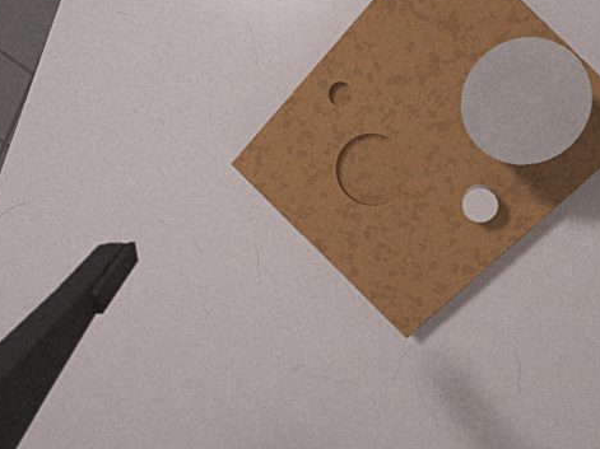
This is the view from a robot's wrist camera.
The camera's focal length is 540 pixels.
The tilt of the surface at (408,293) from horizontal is 0 deg.
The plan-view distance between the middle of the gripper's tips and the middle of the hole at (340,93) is 44 millimeters.
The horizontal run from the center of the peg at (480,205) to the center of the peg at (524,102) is 35 millimeters.
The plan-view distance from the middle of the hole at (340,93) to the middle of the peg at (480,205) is 61 millimeters.
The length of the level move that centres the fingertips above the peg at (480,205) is 19 millimeters.
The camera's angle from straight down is 22 deg.
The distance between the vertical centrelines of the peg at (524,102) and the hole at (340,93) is 59 millimeters.
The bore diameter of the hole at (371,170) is 26 millimeters.
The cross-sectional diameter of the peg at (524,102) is 33 millimeters.
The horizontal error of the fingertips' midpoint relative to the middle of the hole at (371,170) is 20 millimeters.
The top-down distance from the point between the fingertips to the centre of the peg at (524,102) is 40 millimeters.
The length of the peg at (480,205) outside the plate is 9 millimeters.
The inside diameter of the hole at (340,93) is 9 millimeters.
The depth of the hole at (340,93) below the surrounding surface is 3 millimeters.
